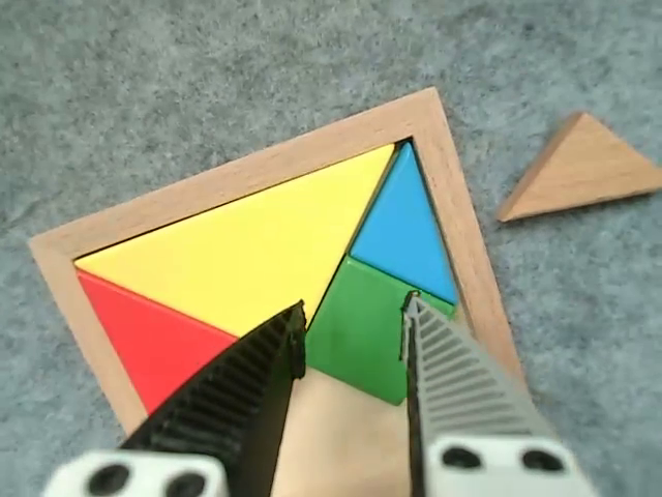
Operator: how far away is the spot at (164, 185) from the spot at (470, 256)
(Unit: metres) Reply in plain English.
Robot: Around 0.090 metres, point to point.
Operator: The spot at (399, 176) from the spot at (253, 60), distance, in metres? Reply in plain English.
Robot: Around 0.051 metres.
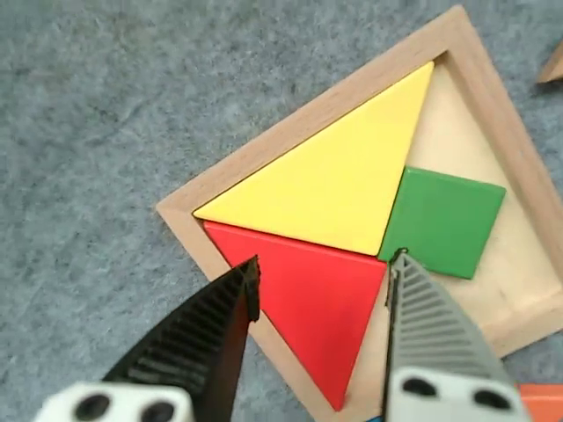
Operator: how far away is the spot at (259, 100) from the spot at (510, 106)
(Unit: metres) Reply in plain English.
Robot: Around 0.082 metres, point to point.
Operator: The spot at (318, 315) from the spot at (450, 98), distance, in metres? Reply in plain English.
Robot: Around 0.090 metres.
